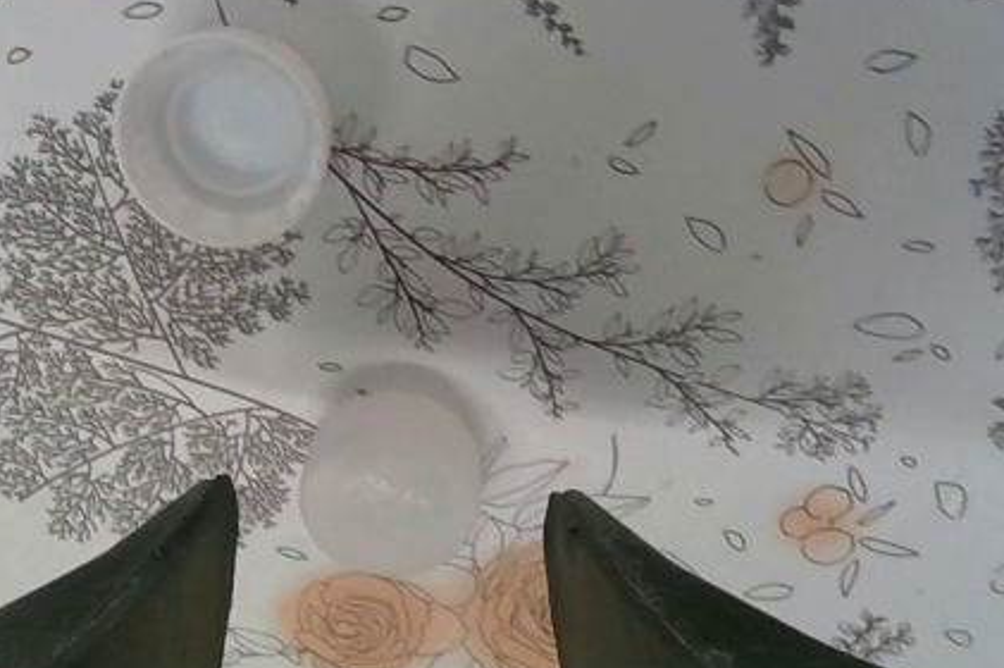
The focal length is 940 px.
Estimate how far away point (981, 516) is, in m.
0.172
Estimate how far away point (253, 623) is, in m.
0.194
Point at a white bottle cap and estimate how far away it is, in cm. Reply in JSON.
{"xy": [392, 466], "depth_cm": 17.2}
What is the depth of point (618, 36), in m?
0.138
